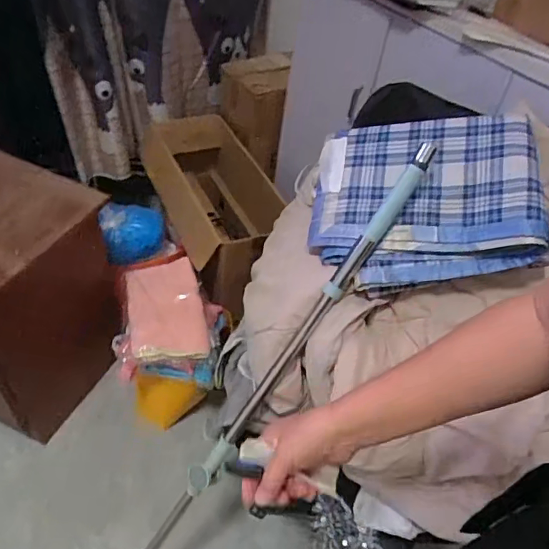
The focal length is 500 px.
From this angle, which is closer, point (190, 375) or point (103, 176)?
point (190, 375)

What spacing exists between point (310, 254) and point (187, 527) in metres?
0.729

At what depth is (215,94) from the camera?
164.7 centimetres

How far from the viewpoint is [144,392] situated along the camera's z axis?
1.331 m

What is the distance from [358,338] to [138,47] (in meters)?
1.147

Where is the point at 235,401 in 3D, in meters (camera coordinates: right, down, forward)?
(-0.076, 0.246, 0.973)

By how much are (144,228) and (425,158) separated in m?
0.875

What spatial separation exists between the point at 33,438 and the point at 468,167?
1196 mm

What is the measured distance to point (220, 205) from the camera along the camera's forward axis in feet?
5.480

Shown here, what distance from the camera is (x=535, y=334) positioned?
0.436m

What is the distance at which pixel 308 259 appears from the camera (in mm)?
927

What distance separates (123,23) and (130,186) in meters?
0.480

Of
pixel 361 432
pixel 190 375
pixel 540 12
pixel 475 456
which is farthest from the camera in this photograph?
pixel 190 375

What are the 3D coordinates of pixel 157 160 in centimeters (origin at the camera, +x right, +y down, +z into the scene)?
(-38.7, -37.6, 166.0)

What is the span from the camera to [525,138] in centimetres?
80.9

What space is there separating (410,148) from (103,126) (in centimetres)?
99.2

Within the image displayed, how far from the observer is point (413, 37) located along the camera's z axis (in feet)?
3.423

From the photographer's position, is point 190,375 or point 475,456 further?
point 190,375

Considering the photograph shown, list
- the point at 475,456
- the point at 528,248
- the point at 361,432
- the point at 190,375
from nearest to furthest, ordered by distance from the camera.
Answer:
the point at 361,432, the point at 528,248, the point at 475,456, the point at 190,375

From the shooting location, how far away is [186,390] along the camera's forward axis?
135.8 cm

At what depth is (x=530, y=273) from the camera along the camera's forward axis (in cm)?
82.7

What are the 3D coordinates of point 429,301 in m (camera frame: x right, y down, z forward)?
(0.270, 0.048, 0.869)

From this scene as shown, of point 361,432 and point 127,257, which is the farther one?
point 127,257
